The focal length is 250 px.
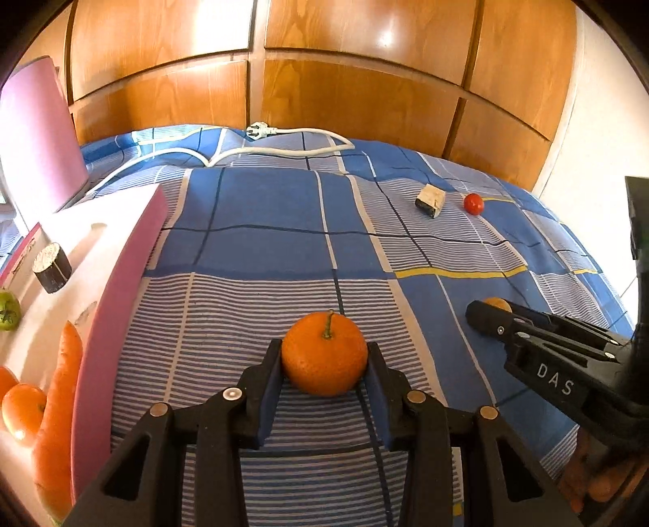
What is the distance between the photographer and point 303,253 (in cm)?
17.5

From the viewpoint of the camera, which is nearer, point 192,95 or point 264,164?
point 264,164

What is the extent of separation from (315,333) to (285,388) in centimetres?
3.3

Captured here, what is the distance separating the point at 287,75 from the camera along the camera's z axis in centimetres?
28.8

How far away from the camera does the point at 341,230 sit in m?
0.199

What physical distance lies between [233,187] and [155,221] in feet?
0.260

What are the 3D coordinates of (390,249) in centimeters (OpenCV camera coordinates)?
(5.5, -2.6, 19.3)

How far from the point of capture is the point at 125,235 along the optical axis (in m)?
0.115

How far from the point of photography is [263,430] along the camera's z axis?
6.9 cm

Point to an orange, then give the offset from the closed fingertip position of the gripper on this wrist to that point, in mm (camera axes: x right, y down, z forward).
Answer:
(324, 352), offset (1, -8, -37)

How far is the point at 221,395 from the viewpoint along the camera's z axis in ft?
0.245

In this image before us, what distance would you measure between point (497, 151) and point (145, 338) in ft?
2.241

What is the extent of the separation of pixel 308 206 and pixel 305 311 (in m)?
0.108

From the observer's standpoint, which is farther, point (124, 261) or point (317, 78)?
point (317, 78)

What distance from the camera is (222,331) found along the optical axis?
123mm

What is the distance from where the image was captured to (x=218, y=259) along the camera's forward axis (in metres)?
0.159

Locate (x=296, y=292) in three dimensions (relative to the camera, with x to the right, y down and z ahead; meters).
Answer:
(-0.015, 0.006, 0.150)

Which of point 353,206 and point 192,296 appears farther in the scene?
point 353,206
